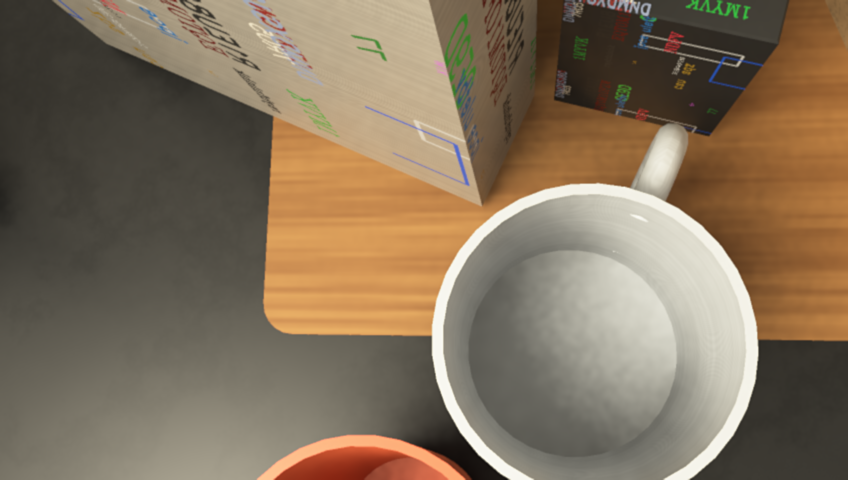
Farther one, the point at (518, 243) or the point at (783, 47)?
a) the point at (518, 243)
b) the point at (783, 47)

b

Now find how far the point at (783, 47) is from the mug at (596, 333).
a) 5.7 in
b) 2.6 in

a

Say which is more distant from the camera: the mug at (596, 333) or the point at (746, 18).
a) the mug at (596, 333)
b) the point at (746, 18)

a

In terms of distance from the camera, by what margin does the point at (825, 186) exceed the point at (665, 141)?
a) 3.0 in
b) 1.5 in

a

Would the point at (306, 361) be more than 7 in from the camera in this shot?
a) Yes
b) No

a

Is the point at (360, 334) in excess of 20 in from the lens?
a) Yes
b) No

b

